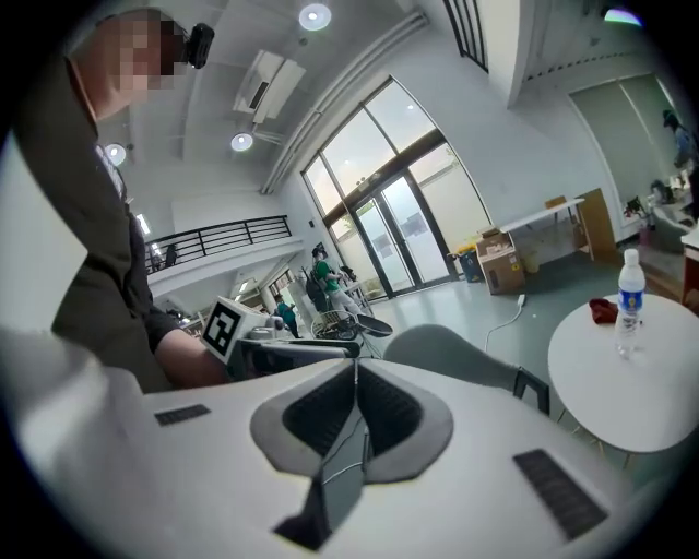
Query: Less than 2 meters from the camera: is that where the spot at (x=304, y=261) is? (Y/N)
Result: N.
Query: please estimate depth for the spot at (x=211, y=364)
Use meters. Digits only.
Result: 0.16
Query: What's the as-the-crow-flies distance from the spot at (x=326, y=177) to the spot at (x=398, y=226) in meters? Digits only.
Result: 2.29
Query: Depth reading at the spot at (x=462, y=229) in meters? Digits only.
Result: 2.53
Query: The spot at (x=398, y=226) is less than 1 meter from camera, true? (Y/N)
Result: N.
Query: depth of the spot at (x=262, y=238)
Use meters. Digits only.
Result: 4.14
